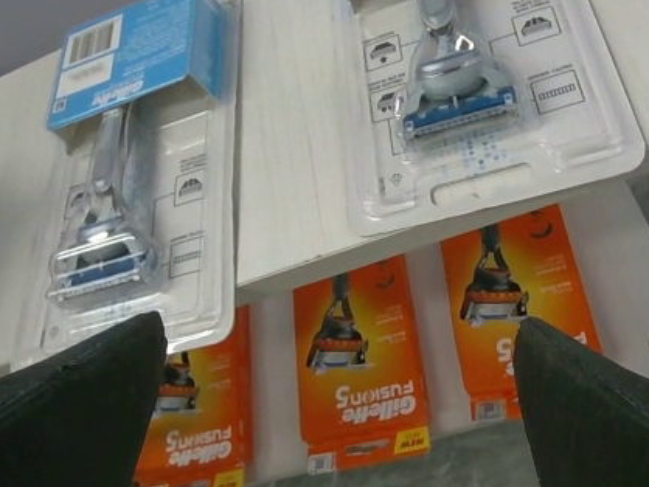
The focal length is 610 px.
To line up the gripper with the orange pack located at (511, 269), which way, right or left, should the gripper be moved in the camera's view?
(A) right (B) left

(A) right

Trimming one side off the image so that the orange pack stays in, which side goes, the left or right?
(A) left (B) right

(A) left

